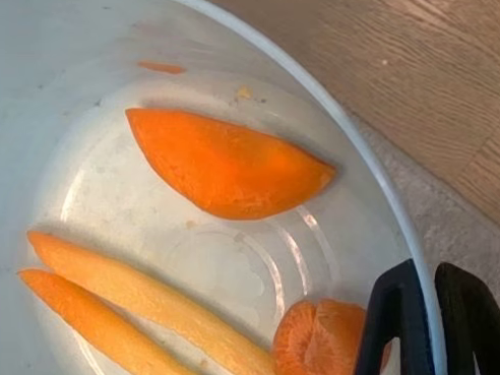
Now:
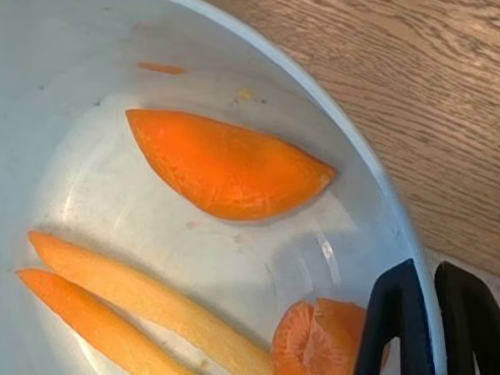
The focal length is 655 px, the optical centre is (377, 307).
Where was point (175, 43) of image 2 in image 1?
moved
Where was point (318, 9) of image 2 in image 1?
out of view
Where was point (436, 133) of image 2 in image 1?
out of view
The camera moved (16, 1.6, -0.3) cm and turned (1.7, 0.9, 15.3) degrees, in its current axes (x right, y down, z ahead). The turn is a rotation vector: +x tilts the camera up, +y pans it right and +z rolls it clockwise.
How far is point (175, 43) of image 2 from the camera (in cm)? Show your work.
In image 1: it moved, so can't triangulate
Depth by eye ≈ 12.7 cm
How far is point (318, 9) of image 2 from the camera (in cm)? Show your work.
In image 1: out of view, so can't triangulate
Depth by eye ≈ 70.2 cm
